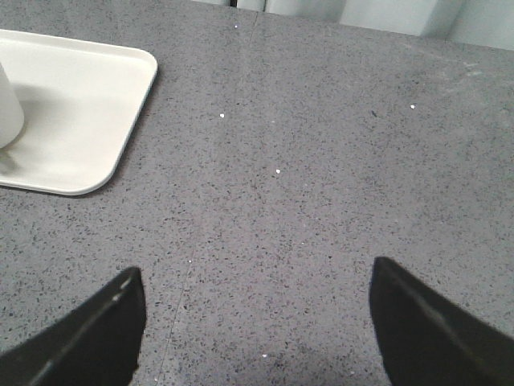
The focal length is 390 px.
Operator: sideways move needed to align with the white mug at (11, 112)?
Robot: Something like 23.9 cm to the left.
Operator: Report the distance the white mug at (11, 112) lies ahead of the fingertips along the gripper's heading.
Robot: 29.2 cm or so.
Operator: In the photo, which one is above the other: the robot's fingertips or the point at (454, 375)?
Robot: In the photo, the robot's fingertips are above the point at (454, 375).
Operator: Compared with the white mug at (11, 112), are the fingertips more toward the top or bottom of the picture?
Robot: The fingertips are nearer the bottom of the picture than the white mug at (11, 112).
